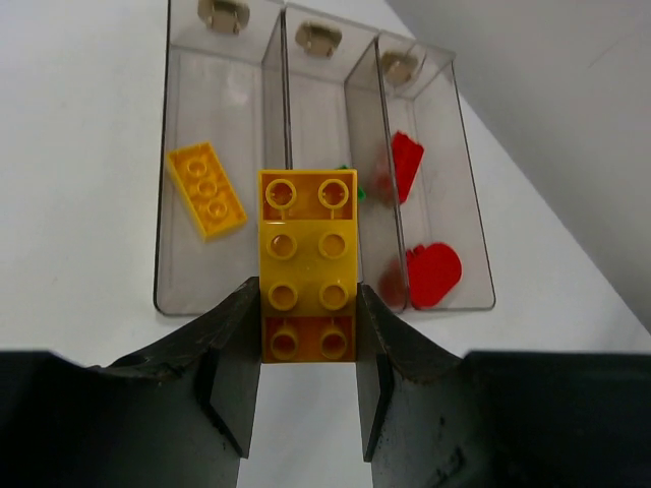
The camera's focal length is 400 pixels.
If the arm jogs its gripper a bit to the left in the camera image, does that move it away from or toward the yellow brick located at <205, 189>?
toward
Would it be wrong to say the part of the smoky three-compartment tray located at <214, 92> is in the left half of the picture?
no
